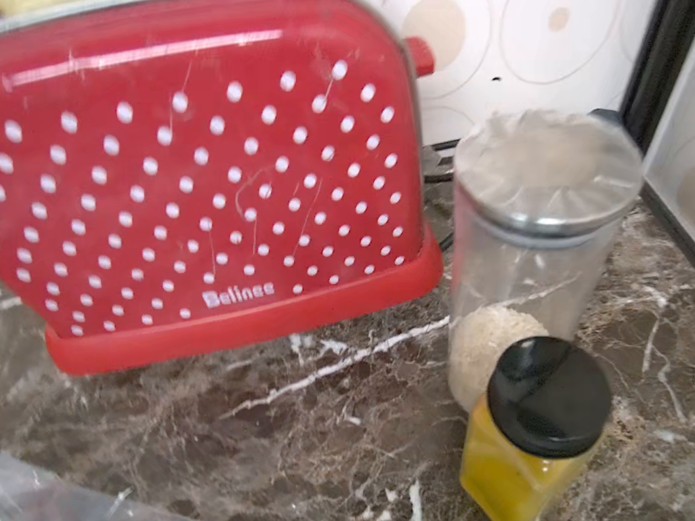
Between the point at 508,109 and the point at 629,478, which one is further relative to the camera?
the point at 508,109

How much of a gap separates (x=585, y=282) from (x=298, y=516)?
186 mm

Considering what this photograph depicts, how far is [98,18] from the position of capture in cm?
20.0

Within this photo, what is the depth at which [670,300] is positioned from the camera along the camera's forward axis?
0.294 m

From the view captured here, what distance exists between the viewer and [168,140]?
0.713 feet

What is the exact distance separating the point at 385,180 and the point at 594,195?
120 mm

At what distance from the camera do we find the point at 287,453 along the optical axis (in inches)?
10.27

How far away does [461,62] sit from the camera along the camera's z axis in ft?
1.376

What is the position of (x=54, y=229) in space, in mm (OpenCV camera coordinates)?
(-149, -13, 238)

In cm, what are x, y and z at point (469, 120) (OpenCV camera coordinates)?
(12.6, -13.1, 45.3)

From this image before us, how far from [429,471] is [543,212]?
0.160 m

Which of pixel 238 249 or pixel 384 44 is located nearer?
pixel 384 44

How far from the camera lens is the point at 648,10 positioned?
0.394 metres

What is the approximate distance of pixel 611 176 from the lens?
0.155 meters

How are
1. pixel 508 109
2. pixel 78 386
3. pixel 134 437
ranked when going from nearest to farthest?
pixel 134 437, pixel 78 386, pixel 508 109

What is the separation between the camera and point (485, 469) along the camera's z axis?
18.6 centimetres

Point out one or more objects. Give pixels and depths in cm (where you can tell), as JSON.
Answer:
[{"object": "small yellow spice bottle", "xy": [533, 443], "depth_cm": 14.8}, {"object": "clear jar", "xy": [533, 240]}]

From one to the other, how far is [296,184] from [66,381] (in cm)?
22.2
